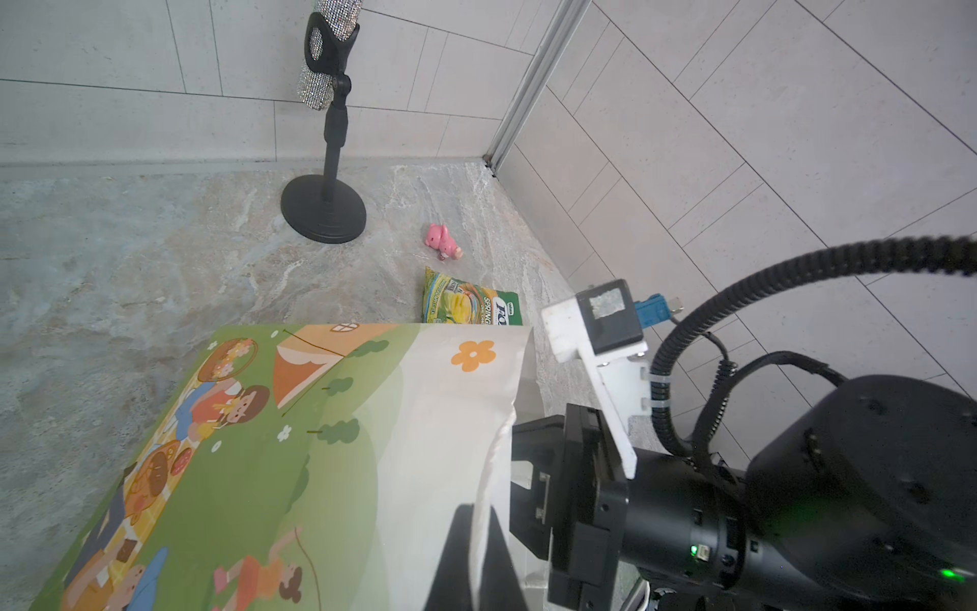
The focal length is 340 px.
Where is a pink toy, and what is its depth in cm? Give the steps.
Location: (439, 240)
Opposite edges: (430, 226), (451, 257)
Apparent size = √((451 - 430)² + (257 - 226)²) = 37 px
Real size ≈ 6.0 cm
Distance from the camera = focal length · real size / apparent size = 340 · 6.0 / 37 = 55.1 cm
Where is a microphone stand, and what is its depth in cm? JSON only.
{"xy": [323, 211], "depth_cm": 48.6}
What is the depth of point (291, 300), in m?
0.417
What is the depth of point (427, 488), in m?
0.132
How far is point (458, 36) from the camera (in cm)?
53.3
